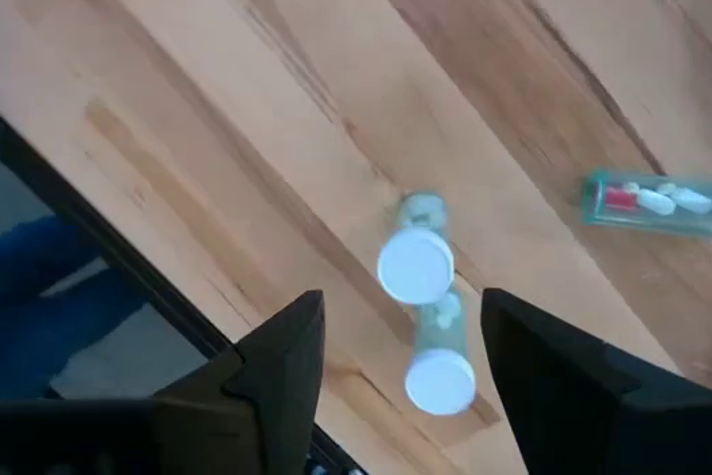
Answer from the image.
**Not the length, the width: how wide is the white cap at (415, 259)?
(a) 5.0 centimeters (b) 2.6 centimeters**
(b)

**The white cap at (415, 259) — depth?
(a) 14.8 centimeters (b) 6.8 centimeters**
(a)

